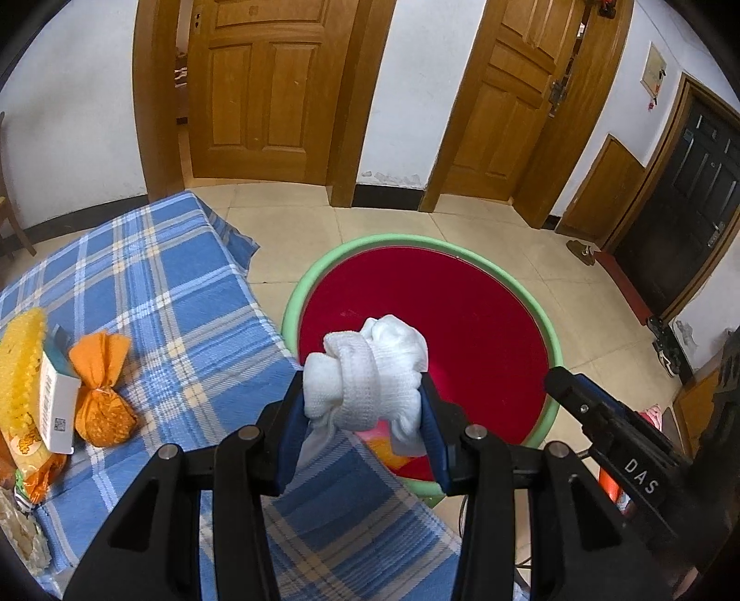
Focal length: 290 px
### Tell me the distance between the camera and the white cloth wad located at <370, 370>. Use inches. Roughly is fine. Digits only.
4

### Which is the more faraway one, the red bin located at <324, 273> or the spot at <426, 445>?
red bin located at <324, 273>

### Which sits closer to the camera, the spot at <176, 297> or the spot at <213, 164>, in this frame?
spot at <176, 297>

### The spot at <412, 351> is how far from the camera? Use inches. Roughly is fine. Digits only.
5

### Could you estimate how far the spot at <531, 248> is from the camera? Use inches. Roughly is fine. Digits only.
58

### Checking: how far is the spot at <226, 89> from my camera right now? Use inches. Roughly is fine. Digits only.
37

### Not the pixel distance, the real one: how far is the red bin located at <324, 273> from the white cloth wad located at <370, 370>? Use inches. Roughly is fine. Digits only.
6

